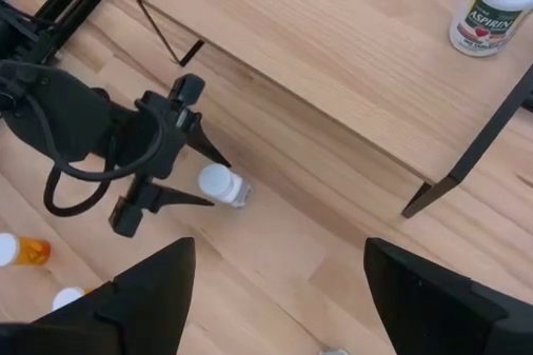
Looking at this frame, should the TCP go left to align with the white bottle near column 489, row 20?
No.
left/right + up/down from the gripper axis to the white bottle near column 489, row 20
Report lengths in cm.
17.6 to the right, 8.8 up
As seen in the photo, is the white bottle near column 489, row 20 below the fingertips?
No.
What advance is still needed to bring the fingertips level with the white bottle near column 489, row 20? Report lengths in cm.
20.2
